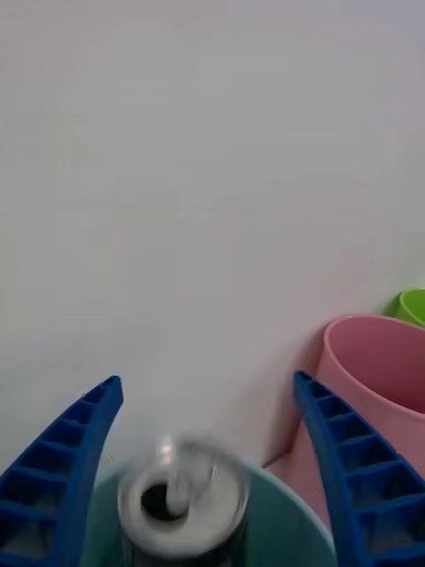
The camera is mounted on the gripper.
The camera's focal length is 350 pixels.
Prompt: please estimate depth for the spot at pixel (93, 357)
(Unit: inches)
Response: ~9.2in

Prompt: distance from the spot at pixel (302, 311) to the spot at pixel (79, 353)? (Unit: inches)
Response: ~8.9in

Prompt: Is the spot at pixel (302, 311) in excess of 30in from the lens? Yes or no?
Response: No

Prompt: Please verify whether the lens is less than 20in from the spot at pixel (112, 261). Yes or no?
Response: Yes

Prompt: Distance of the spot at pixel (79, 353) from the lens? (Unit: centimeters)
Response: ~22.7cm

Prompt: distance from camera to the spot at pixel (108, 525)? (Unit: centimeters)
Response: ~21.9cm

